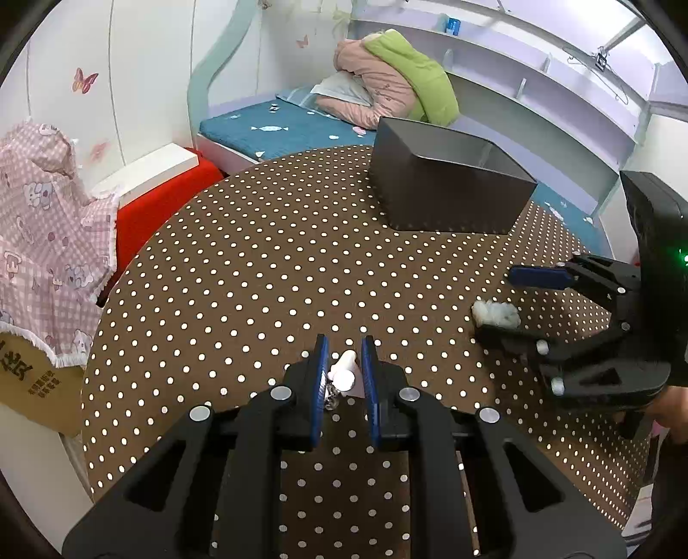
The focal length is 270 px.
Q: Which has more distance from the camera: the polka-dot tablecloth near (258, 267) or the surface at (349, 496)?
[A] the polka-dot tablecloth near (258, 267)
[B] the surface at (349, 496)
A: A
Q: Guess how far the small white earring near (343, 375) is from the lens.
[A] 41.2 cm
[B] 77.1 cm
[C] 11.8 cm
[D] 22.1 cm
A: C
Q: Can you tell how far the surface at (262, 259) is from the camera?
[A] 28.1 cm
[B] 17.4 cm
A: B
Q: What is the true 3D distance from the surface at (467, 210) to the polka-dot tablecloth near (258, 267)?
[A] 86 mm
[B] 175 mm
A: B
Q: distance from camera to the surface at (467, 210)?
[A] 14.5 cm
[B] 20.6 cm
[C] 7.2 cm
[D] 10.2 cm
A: B
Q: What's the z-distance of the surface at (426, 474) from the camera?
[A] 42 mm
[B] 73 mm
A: A
